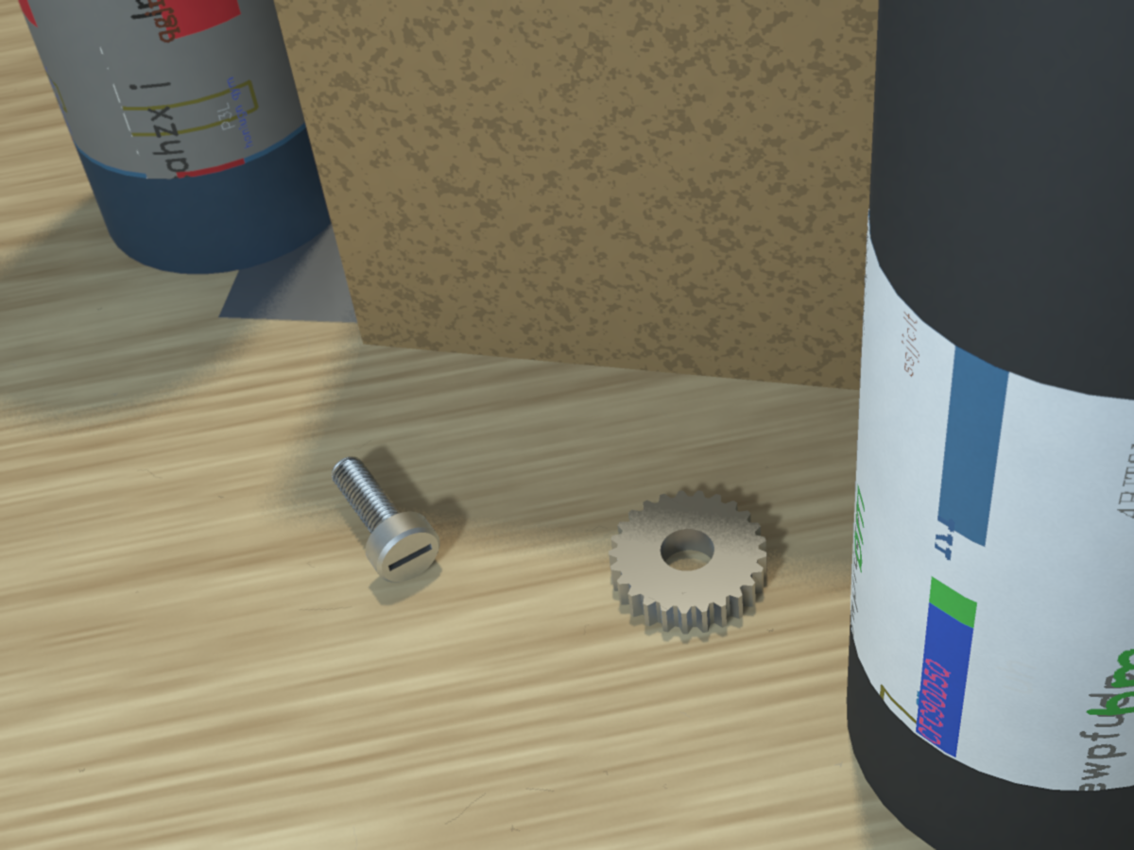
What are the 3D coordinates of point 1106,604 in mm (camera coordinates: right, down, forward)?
(96, 32, 291)

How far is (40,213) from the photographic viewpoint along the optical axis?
22.54 inches

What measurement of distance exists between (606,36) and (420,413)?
0.441ft

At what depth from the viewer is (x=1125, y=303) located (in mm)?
241

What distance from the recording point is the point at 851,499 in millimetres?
447

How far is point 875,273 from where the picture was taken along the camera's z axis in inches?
11.22

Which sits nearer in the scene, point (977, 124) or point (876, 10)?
point (977, 124)

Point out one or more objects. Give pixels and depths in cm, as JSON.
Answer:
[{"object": "gear", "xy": [691, 588], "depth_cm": 42.0}]

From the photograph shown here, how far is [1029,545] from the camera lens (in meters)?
0.286

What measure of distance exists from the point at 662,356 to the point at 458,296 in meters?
0.063

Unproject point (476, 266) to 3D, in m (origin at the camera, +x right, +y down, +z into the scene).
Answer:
(-0.026, -0.046, 0.474)

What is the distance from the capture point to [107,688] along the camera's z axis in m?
0.428

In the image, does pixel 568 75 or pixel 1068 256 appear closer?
pixel 1068 256

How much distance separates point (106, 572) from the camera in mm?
455

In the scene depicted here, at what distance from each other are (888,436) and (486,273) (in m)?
0.199

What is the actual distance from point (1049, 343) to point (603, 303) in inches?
9.12

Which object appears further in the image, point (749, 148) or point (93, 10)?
point (93, 10)

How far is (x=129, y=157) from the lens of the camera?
1.667ft
